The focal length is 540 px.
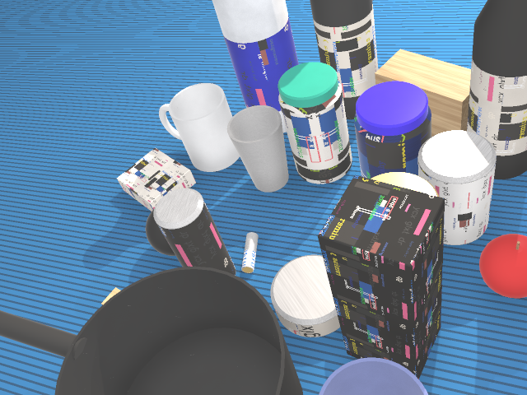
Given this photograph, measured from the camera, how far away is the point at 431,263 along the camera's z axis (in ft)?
1.37

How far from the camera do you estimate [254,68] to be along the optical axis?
0.71 metres

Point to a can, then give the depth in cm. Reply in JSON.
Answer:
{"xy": [192, 230], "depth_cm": 54.2}

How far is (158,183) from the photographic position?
735mm

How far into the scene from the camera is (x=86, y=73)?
3.348 ft

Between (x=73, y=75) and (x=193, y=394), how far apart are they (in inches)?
27.69

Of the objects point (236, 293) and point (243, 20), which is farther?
point (243, 20)

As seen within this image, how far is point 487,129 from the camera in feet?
1.97

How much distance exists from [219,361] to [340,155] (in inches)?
11.14

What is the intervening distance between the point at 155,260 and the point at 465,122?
0.42m

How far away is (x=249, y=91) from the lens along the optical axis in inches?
29.20

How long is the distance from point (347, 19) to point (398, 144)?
0.616 ft

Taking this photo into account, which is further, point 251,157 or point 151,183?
point 151,183

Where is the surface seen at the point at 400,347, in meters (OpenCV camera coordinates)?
(0.118, 0.130, 0.469)

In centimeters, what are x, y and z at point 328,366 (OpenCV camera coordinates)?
(6.5, 16.9, 54.3)

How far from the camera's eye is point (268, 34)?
0.67 metres

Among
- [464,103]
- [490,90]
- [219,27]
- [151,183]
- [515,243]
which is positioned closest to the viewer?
[515,243]

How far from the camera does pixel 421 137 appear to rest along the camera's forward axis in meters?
0.57
